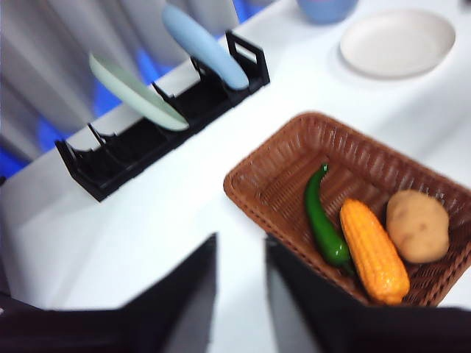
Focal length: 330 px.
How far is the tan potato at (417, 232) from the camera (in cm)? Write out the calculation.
Actual span: about 8.3 cm
Edge pixels: (417, 191), (417, 263)
Span in pixels = 263 - 191 = 72 px
Distance = focal length * actual span / span in pixels = 330 * 8.3 / 72 = 38.0 cm
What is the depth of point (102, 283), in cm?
50.2
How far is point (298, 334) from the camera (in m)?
0.084
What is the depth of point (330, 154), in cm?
51.4
